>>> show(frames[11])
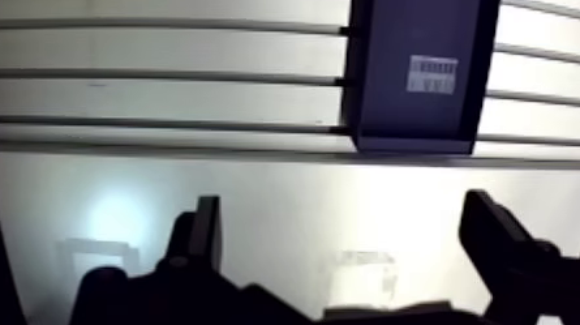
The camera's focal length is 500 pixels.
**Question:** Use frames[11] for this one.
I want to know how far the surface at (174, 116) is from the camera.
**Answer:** around 47.3cm

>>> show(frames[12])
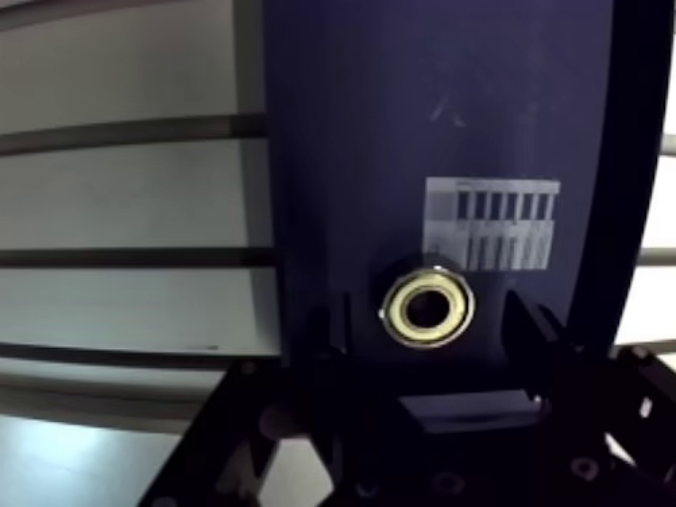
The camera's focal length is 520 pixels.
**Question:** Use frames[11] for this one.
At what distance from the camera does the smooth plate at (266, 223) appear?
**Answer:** around 52.4cm

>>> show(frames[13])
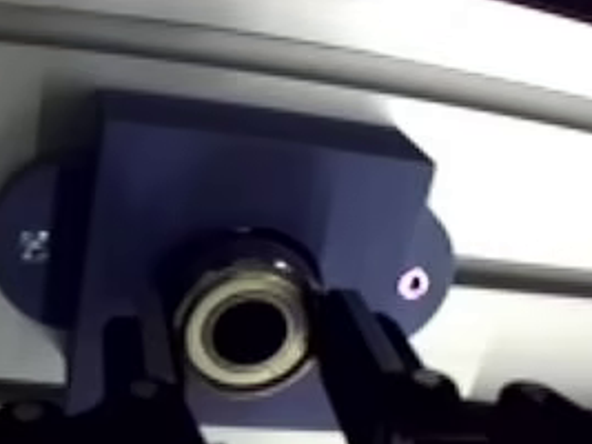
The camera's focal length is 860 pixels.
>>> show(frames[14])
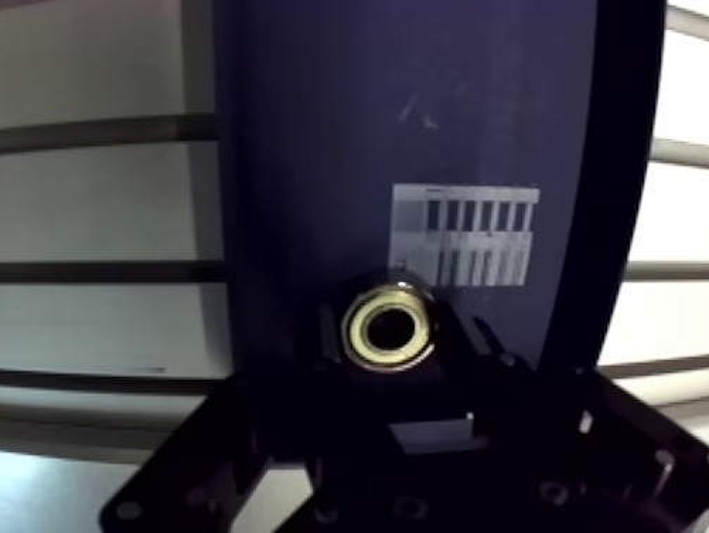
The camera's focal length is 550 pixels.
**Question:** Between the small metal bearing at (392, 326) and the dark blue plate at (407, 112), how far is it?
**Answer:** around 7.2cm

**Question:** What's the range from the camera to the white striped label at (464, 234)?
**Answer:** around 17.7cm

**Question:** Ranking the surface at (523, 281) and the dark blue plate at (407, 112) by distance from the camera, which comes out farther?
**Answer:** the surface at (523, 281)

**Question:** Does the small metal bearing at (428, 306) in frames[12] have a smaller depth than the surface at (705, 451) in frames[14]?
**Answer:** no

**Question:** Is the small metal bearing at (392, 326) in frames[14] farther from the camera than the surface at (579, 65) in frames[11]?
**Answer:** no

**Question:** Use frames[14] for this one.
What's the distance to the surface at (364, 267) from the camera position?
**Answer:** around 17.9cm

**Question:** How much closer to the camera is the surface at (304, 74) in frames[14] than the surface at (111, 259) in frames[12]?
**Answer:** 4.7cm

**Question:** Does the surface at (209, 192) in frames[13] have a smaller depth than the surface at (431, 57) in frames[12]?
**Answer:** no

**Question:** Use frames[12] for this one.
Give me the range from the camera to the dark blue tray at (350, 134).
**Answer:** around 16.7cm

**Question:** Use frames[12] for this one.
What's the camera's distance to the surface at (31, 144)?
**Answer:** around 17.4cm

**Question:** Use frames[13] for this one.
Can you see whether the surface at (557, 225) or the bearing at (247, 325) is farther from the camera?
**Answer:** the surface at (557, 225)

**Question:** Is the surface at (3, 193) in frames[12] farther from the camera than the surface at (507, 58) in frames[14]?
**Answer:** yes

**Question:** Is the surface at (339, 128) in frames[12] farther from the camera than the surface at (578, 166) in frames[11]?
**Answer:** no

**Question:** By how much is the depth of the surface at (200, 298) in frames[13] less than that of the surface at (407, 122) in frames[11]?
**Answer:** 31.5cm

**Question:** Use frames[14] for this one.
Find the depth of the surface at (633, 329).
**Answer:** around 21.3cm

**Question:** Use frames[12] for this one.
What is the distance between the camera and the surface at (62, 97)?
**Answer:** around 16.4cm

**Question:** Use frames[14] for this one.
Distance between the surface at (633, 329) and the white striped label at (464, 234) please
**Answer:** around 10.0cm

